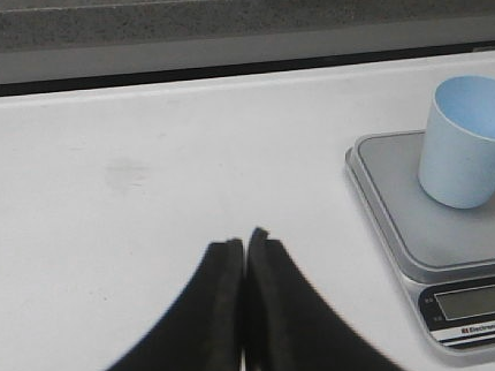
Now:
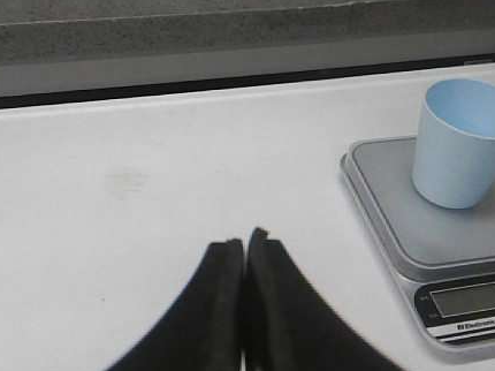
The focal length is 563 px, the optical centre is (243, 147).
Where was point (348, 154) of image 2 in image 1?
[353, 149]
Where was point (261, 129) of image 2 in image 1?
[265, 120]
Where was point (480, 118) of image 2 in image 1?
[490, 116]
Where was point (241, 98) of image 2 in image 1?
[244, 86]
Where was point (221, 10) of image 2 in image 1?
out of view
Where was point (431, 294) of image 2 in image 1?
[435, 296]
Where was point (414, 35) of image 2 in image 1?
[423, 21]
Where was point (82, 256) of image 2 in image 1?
[83, 253]
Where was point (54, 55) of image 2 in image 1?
[53, 43]
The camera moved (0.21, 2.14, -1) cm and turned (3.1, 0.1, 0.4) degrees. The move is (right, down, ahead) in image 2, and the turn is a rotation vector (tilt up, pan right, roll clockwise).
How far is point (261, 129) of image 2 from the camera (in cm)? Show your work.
Match in image 1: (265, 120)
Lens distortion: small
Without the rotation = (265, 120) rotated by (-3.1, -0.1, -0.4) degrees = (264, 150)
Disparity in y = 150 - 129 = 21 px
Pixels from centre = 150 - 147 = 3 px
Depth = (focal length * move down - pixels from centre * move ahead) / disparity = (563 * 2.14 - 3 * (-1)) / 21 = (1204.82 - (-3)) / 21 = 1207.82 / 21 = 57.5 cm
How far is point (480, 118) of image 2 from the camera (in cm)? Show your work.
Match in image 1: (490, 116)
Lens distortion: small
Without the rotation = (490, 116) rotated by (-3.1, -0.1, -0.4) degrees = (488, 145)
Disparity in y = 145 - 118 = 27 px
Pixels from centre = 145 - 147 = -2 px
Depth = (focal length * move down - pixels from centre * move ahead) / disparity = (563 * 2.14 - (-2) * (-1)) / 27 = (1204.82 - 2) / 27 = 1202.82 / 27 = 44.5 cm
